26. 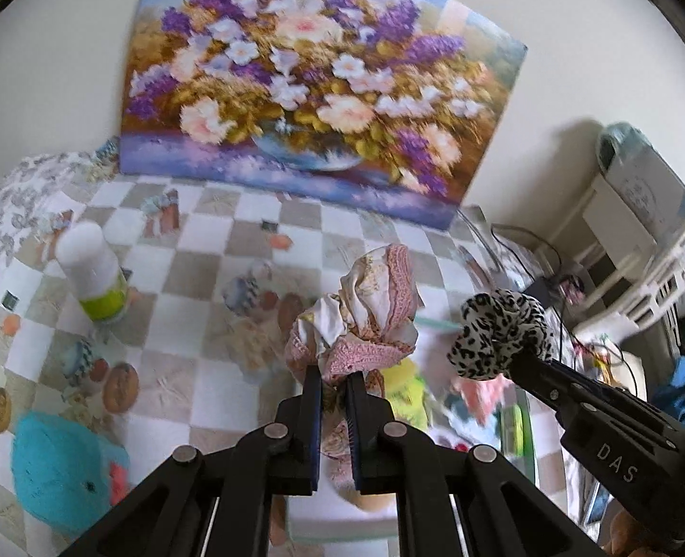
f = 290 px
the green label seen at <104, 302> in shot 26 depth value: 20.3cm
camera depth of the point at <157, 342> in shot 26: 24.3cm
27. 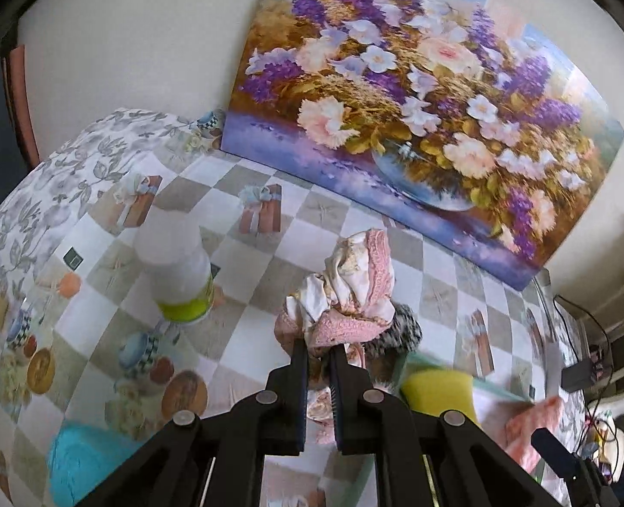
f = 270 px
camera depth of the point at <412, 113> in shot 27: 29.3cm
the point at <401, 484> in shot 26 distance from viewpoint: 6.0cm
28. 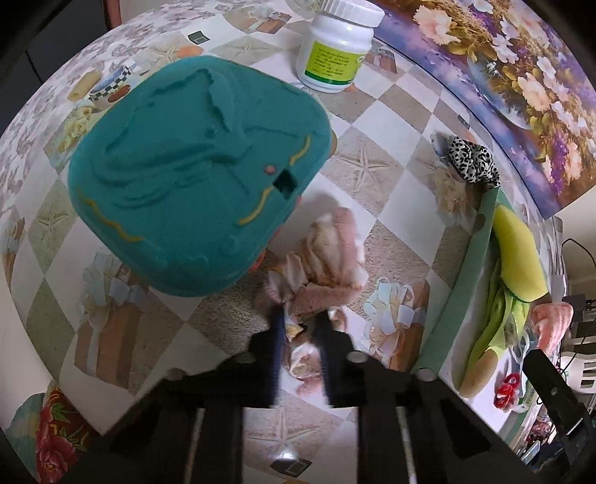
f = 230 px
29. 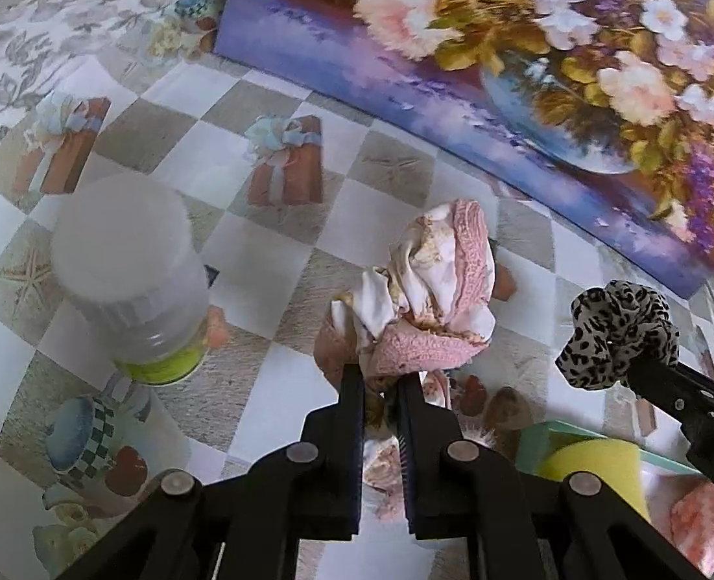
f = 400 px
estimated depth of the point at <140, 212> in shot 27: 28.5cm
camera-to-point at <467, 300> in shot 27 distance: 32.5cm
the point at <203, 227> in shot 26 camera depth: 34.8cm
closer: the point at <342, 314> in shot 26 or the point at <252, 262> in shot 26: the point at <342, 314> in shot 26
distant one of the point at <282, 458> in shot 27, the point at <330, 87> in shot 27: the point at <330, 87> in shot 27
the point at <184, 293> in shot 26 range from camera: 28.5cm
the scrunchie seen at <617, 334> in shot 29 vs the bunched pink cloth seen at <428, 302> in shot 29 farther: the scrunchie
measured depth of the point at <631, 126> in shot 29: 26.1cm
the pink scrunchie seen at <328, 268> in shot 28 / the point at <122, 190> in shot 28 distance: 9.7cm
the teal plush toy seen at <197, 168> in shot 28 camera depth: 5.0cm
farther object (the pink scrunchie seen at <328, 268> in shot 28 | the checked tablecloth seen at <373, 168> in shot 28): the checked tablecloth
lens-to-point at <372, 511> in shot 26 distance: 20.5cm
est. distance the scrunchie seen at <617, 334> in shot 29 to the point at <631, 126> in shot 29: 22.5cm
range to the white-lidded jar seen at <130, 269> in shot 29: 10.6cm
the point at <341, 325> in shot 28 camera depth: 13.2cm
